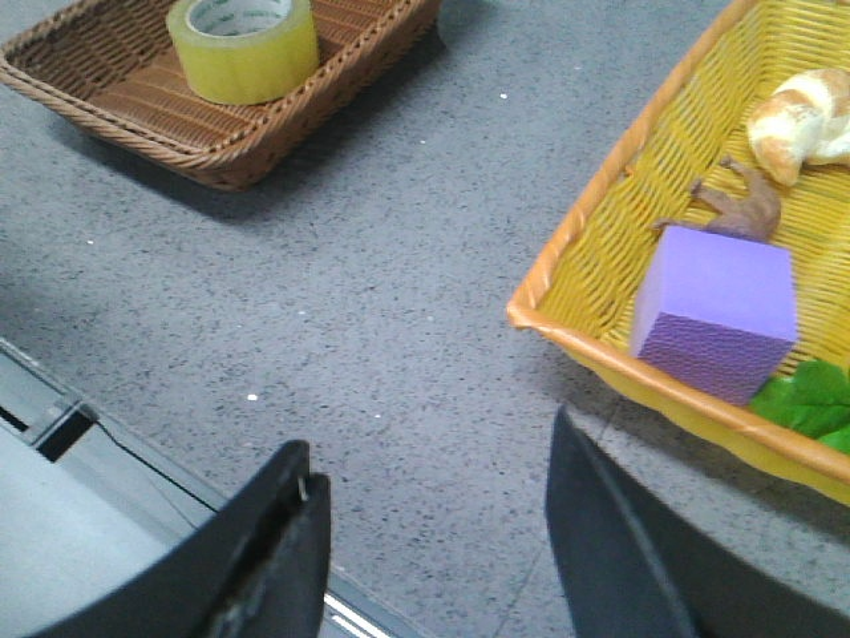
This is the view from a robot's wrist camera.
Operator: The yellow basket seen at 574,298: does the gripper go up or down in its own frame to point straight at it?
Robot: down
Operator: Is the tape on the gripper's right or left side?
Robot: left
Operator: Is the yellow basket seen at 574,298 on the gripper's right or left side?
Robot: right
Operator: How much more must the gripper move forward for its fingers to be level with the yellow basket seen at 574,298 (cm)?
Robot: 22.4 centimetres
